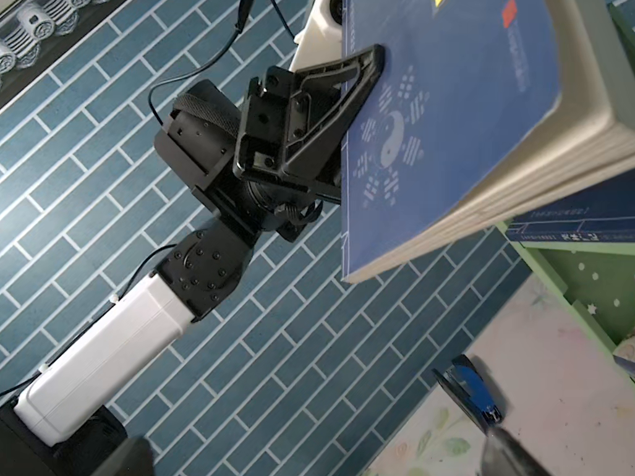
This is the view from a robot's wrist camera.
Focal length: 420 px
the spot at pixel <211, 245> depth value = 31.7cm.
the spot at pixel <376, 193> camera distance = 18.1cm.
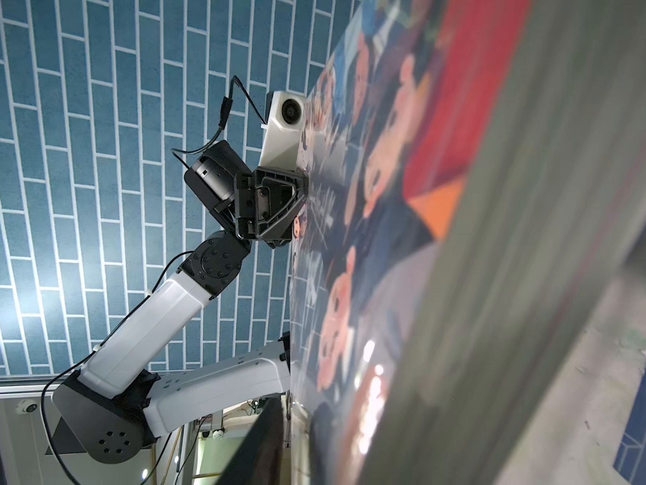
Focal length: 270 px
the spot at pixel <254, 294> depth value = 71.2cm.
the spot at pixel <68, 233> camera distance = 59.9cm.
